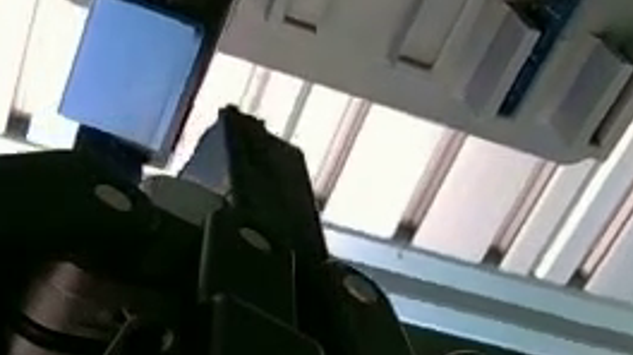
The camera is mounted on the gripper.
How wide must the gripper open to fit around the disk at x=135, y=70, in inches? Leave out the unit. 0.8
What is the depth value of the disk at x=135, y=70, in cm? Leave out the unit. 17.7
